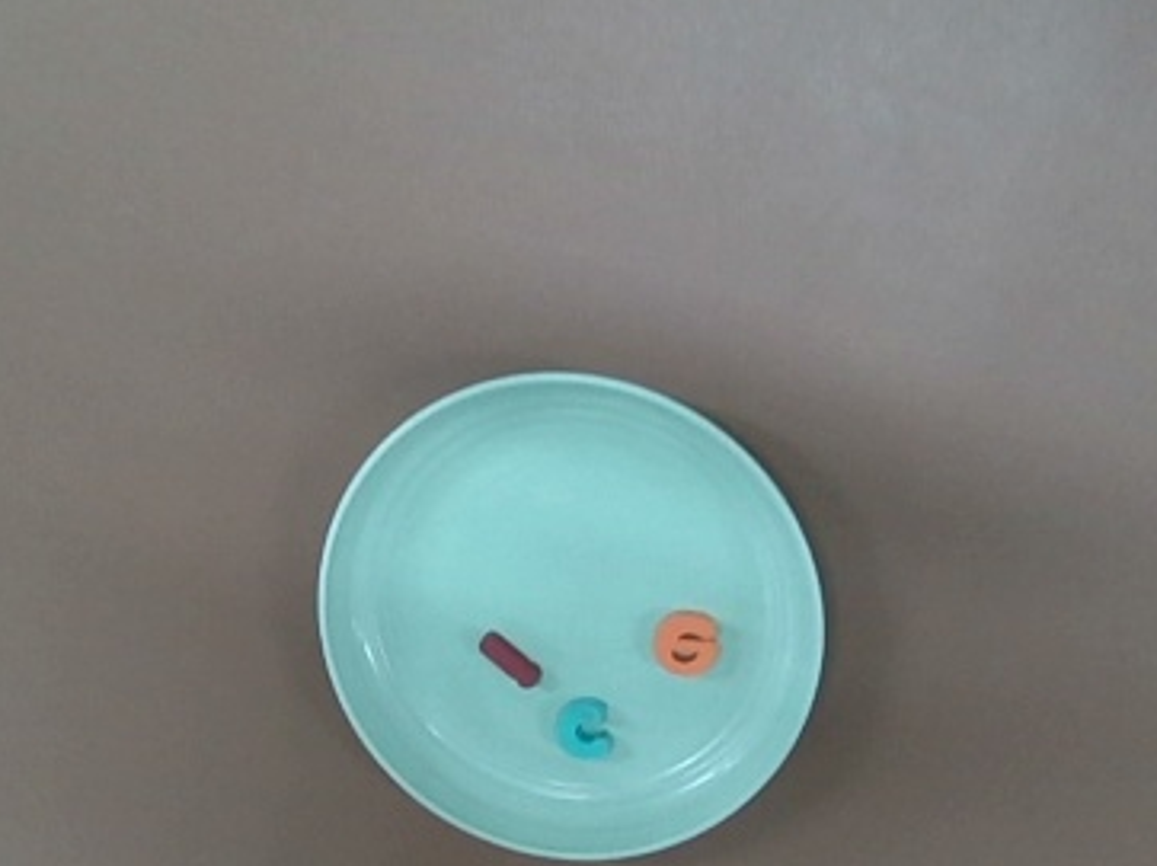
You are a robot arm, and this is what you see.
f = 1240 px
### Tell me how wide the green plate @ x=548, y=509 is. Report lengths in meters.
0.197 m

